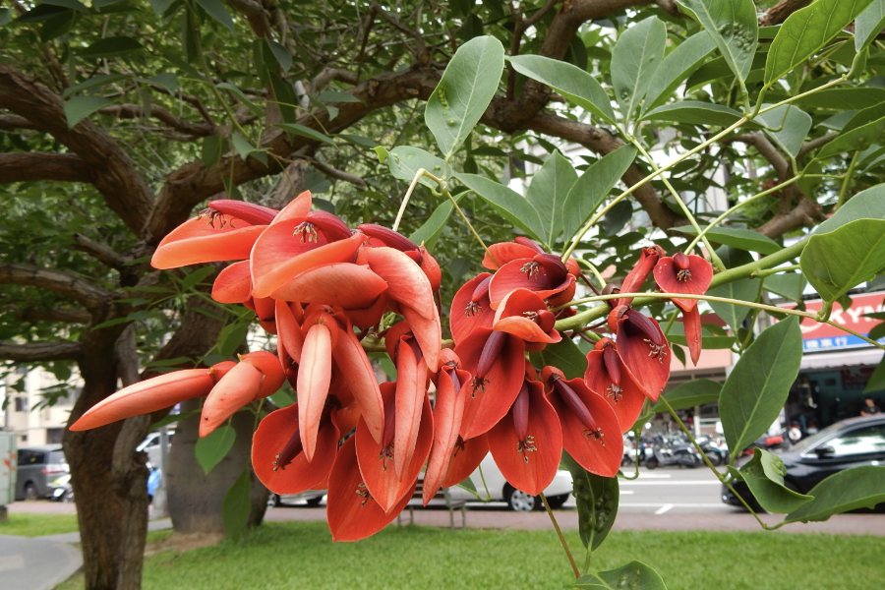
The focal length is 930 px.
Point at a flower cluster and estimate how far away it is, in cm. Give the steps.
Location: (401, 419)
Opposite edges: (91, 409), (662, 380)
Apparent size = √((662 - 91)² + (409 - 380)²) = 572 px
Real size ≈ 21.7 cm
Distance from the camera = focal length · real size / apparent size = 930 · 21.7 / 572 = 35.3 cm
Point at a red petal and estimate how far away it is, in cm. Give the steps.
Location: (147, 397)
Opposite edges: (71, 425), (211, 375)
Apparent size = √((211 - 71)² + (425 - 375)²) = 149 px
Real size ≈ 5.6 cm
Distance from the camera = focal length · real size / apparent size = 930 · 5.6 / 149 = 35.0 cm
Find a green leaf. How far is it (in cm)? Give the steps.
Location: (760, 383)
Opposite edges: (729, 447), (794, 316)
Apparent size = √((794 - 729)² + (447 - 316)²) = 146 px
Real size ≈ 6.3 cm
Distance from the camera = focal length · real size / apparent size = 930 · 6.3 / 146 = 40.1 cm
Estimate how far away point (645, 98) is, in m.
0.42
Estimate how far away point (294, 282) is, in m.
0.34
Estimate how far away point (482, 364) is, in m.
0.36
